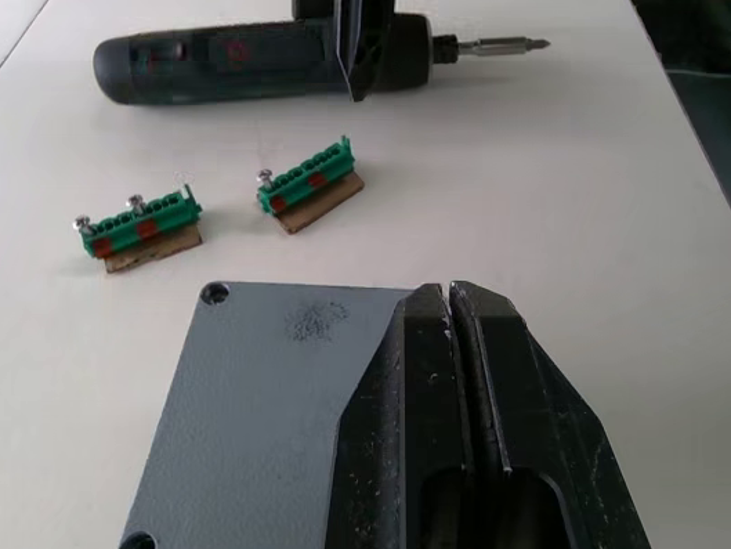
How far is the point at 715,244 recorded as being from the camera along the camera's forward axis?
0.732ft

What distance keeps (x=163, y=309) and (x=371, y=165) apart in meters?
0.114

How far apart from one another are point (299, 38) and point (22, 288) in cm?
16.7

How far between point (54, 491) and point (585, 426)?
187 millimetres

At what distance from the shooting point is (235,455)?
130 mm

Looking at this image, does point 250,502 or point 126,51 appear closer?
point 250,502

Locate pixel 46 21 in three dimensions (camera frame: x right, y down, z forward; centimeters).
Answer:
(-20.9, -16.6, 35.9)

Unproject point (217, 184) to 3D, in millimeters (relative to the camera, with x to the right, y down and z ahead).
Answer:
(-71, -43, 263)

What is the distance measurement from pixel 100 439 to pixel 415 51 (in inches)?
8.49

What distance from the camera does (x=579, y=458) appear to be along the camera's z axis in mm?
59

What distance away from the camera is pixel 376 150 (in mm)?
268

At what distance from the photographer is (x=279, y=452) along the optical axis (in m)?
0.129

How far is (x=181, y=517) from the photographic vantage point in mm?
123

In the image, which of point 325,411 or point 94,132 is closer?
point 325,411

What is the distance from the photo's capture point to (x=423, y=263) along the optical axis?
0.750 feet

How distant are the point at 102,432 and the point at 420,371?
16.9 centimetres

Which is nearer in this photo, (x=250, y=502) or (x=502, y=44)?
(x=250, y=502)

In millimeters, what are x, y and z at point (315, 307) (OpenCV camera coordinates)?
(-14, 9, 153)

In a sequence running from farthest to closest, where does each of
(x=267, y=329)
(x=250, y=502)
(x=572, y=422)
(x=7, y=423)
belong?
(x=7, y=423) → (x=267, y=329) → (x=250, y=502) → (x=572, y=422)

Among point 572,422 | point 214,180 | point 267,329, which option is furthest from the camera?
point 214,180

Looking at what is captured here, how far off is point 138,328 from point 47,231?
76 millimetres

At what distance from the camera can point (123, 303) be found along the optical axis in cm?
22.9

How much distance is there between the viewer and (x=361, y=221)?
244mm
